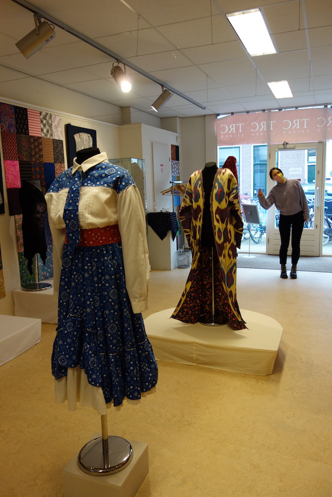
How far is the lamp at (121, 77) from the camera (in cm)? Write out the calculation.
Edges: (115, 62), (125, 92)
True span ≈ 32.7 cm
Apparent span = √((125 − 115)² + (92 − 62)²) = 32 px
Focal length ≈ 390 px
Distance from the camera = focal length × true span ÷ apparent span = 390 × 32.7 ÷ 32 = 398.5 cm
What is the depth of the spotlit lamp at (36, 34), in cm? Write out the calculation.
Edges: (47, 22), (23, 56)
True span ≈ 30.4 cm
Apparent span = √((47 − 23)² + (56 − 22)²) = 42 px
Distance from the camera = focal length × true span ÷ apparent span = 390 × 30.4 ÷ 42 = 282.3 cm
